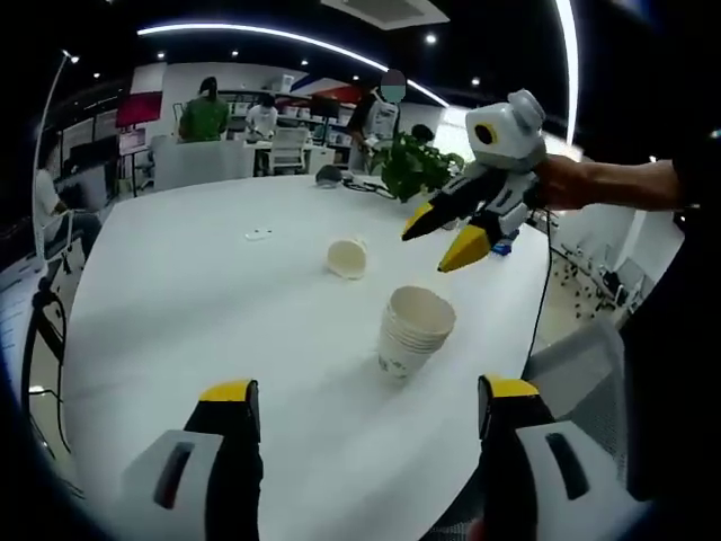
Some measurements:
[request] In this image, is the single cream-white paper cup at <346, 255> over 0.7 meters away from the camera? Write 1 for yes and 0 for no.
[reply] 0
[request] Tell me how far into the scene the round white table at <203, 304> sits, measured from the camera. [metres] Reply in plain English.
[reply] I'd say 0.301 meters.
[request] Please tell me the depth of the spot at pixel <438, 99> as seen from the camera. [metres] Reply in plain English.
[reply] Estimated at 4.602 meters.
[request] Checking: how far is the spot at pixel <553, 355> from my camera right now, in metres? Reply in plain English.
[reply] The spot at pixel <553, 355> sits about 0.301 meters away.
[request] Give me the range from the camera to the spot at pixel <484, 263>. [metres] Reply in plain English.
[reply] It's about 0.657 meters away.
